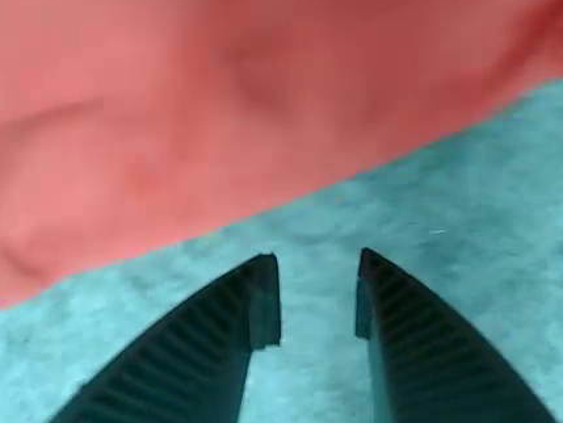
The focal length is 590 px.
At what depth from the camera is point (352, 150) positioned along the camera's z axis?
17.8cm

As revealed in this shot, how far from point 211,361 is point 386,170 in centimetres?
9.9

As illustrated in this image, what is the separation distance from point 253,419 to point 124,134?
0.128 m

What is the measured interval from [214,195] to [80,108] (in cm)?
4.6

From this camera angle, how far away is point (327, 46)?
0.527ft

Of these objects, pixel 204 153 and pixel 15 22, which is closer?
pixel 15 22

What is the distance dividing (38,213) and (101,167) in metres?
0.027

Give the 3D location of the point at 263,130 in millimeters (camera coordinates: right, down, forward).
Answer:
(-5, -24, 174)

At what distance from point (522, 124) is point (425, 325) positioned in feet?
0.307

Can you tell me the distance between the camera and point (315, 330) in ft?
0.710

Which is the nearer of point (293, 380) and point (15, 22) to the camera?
point (15, 22)

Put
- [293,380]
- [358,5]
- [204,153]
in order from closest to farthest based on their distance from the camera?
[358,5], [204,153], [293,380]

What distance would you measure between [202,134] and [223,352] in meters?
0.086

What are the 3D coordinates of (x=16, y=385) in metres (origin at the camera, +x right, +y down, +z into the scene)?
(-0.097, 0.064, 0.229)

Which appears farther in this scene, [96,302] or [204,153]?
[96,302]

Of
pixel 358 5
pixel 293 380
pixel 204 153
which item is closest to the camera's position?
pixel 358 5

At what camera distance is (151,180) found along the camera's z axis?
183mm

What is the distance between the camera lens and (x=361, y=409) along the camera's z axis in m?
0.239

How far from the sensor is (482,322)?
0.707 feet

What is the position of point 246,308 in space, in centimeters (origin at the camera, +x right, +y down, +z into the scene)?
(-0.7, 1.9, 11.8)

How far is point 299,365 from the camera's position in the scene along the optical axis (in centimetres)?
22.6

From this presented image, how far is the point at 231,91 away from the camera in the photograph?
16.8cm

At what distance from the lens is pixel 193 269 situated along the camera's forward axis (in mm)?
202
